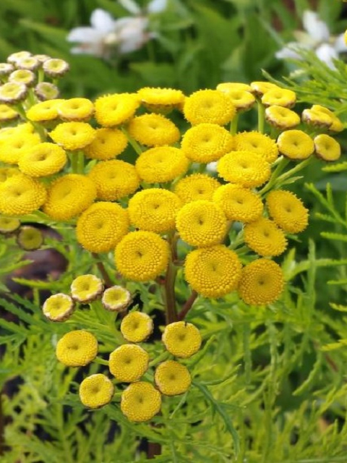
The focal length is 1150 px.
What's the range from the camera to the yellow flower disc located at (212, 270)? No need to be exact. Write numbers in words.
twenty-one centimetres

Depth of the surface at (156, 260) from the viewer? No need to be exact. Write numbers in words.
twenty-one centimetres

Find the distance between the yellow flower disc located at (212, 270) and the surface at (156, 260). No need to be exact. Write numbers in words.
one centimetre

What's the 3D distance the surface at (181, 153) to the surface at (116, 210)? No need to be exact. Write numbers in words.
two centimetres

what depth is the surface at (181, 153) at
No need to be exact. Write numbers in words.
twenty-two centimetres

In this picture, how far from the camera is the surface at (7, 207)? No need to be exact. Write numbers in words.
twenty-one centimetres

